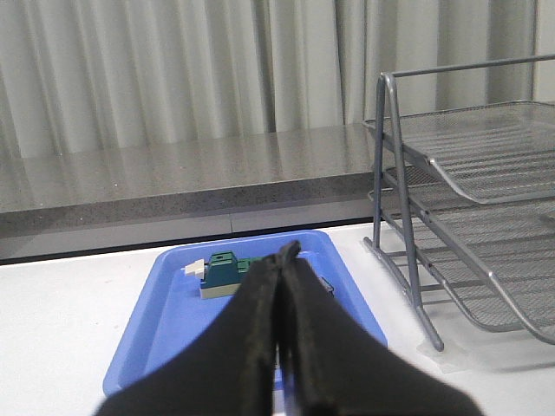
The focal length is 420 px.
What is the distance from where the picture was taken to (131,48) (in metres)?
1.26

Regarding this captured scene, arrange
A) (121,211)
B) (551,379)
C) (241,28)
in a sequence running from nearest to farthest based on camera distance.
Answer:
(551,379) < (121,211) < (241,28)

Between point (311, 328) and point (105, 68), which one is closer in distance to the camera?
point (311, 328)

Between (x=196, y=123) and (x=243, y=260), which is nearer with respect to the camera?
(x=243, y=260)

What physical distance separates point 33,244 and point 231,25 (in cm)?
80.3

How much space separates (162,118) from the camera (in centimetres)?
128.3

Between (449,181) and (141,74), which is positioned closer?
(449,181)

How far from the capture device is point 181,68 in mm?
1265

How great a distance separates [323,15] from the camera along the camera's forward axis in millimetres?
1209

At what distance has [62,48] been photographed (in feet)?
3.99

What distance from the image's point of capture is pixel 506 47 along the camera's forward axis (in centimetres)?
128.2

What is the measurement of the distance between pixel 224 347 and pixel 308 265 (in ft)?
0.14

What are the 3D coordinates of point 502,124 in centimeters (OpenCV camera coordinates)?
(35.1, -10.0, 67.0)

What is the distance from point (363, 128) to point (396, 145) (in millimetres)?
736

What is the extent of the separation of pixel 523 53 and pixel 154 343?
1.31 m

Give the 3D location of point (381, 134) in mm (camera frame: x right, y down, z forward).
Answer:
(131, -68, 540)

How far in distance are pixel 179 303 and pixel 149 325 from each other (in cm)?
7.0

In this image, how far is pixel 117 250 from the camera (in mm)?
767

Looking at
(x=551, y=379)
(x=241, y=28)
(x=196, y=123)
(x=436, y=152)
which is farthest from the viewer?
(x=196, y=123)

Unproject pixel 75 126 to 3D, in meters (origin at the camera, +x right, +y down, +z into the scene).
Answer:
(-0.605, -0.187, 1.277)

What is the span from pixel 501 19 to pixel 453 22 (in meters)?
0.14

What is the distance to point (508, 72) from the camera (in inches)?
51.24

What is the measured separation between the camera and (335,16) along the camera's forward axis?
1.22 metres
